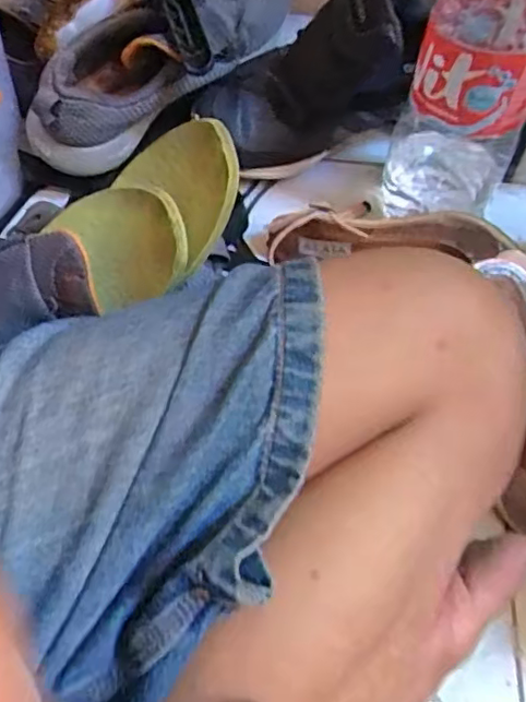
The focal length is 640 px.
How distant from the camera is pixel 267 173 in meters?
0.565

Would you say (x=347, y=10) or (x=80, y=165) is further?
(x=80, y=165)

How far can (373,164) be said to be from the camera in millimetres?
606

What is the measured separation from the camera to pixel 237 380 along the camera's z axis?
0.964 ft

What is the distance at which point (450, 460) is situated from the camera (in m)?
0.315

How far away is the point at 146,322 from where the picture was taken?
12.62 inches

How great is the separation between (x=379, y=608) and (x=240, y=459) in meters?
0.082

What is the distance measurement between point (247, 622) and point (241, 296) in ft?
0.467

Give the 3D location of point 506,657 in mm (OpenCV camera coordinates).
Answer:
(138, 173, 427)

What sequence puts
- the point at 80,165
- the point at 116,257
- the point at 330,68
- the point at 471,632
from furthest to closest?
the point at 80,165 > the point at 330,68 > the point at 116,257 > the point at 471,632

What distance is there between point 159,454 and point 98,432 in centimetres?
3.1

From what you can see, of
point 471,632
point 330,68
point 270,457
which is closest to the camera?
point 270,457

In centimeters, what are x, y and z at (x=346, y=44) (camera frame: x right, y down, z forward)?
(6.1, -22.2, 44.6)

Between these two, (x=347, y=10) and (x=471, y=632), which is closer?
(x=471, y=632)

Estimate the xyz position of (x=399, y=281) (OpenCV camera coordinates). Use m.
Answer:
(0.064, -0.035, 0.315)

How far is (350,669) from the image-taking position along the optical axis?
0.963 feet

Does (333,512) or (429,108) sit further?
(429,108)

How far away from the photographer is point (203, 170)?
1.257 feet

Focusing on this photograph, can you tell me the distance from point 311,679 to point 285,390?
0.373ft

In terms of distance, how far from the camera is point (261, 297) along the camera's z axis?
1.031 feet

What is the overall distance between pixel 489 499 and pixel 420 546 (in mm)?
50

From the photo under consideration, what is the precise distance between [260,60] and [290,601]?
0.435 meters

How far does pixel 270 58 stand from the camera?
0.534 metres
